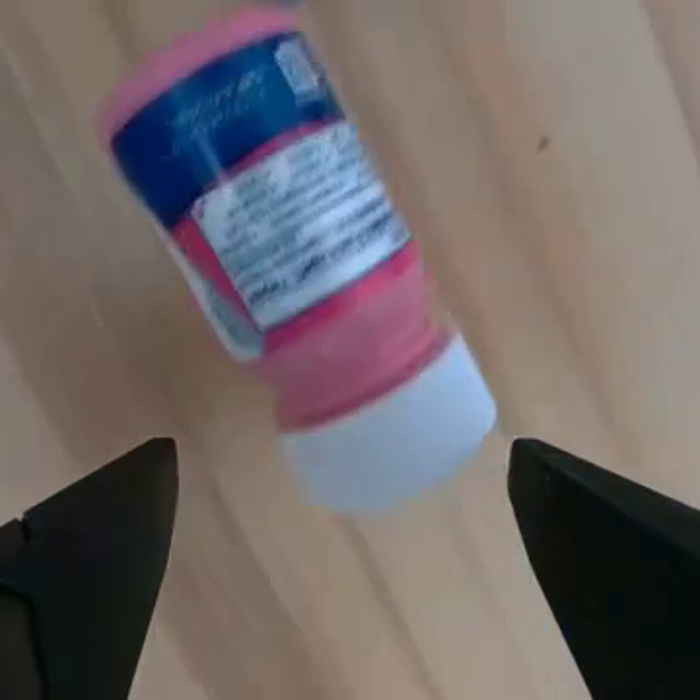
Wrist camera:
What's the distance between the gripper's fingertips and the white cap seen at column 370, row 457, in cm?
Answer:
The fingertips are 0.5 cm from the white cap seen at column 370, row 457.
